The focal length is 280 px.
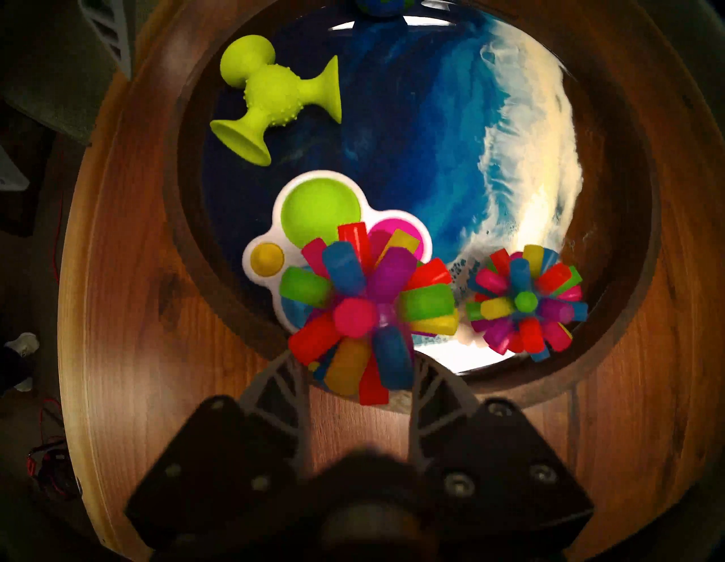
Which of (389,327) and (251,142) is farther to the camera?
(251,142)

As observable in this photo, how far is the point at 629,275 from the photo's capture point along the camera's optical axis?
184 millimetres

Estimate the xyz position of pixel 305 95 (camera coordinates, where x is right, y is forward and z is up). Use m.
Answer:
(-0.039, 0.196, 0.139)

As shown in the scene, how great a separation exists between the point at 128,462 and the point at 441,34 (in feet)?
1.668

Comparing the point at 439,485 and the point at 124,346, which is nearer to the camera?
the point at 439,485

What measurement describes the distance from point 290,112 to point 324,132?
0.034 metres

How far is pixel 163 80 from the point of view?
0.250 m

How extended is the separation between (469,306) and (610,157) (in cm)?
23.0

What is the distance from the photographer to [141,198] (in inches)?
9.06

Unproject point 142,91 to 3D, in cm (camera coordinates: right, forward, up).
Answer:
(-24.0, 24.8, 20.8)

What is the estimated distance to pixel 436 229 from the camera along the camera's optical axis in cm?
21.3

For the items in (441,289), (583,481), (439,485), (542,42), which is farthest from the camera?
(542,42)

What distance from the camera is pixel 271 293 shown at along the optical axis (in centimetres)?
20.0

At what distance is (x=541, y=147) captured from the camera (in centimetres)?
22.4

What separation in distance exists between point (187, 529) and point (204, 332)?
19.9 cm

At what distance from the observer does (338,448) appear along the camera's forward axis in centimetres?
20.2

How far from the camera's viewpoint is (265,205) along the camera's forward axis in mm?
214

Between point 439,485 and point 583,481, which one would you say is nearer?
point 439,485

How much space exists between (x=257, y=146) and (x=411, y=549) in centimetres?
23.0

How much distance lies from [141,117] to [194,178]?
5.31 inches

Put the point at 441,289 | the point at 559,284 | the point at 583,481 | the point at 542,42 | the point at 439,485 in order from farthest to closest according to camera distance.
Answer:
the point at 542,42 > the point at 583,481 > the point at 559,284 > the point at 441,289 > the point at 439,485

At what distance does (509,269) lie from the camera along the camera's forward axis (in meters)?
0.154

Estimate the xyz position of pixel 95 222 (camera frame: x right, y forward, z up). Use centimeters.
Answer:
(-25.6, 22.6, 5.5)
